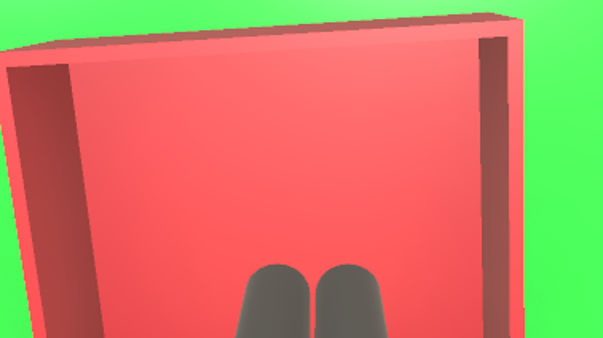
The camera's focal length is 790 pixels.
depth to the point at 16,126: 194 mm.
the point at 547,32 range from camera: 225 mm.
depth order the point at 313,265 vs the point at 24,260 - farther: The point at 313,265.
